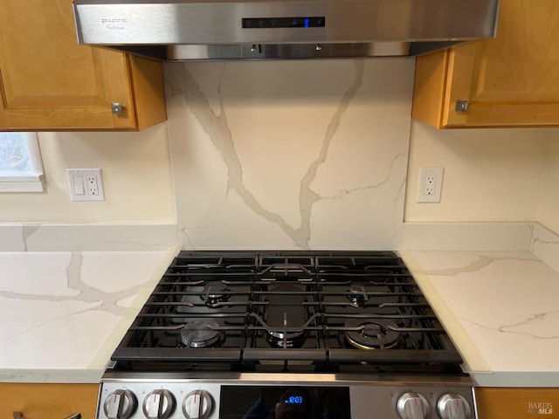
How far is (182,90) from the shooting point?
4.45 feet

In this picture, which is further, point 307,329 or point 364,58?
point 364,58

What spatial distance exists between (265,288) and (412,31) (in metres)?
0.79

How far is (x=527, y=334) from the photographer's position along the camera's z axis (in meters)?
1.00

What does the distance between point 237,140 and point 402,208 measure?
2.01 feet

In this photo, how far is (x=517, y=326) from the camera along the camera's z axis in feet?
3.40

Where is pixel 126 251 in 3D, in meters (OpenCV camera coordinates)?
(-0.55, 0.15, 1.50)

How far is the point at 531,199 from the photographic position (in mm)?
1435

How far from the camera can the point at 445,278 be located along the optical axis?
1281mm

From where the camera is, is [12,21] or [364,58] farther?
[364,58]

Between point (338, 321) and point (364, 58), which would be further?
point (364, 58)

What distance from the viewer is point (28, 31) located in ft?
3.41

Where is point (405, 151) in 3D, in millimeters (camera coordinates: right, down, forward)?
(421, -194, 1394)

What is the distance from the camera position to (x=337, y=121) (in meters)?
1.38

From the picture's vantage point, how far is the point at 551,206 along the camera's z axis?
137cm

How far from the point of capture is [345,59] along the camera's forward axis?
1316 mm

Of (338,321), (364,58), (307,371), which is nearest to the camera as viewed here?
(307,371)

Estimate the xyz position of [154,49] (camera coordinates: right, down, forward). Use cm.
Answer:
(-36, -46, 121)

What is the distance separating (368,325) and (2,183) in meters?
1.32

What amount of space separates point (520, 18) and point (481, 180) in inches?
22.8

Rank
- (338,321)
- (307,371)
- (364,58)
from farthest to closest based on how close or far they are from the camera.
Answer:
(364,58)
(338,321)
(307,371)

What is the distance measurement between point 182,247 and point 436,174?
0.92m

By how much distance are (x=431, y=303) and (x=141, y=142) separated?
41.2 inches
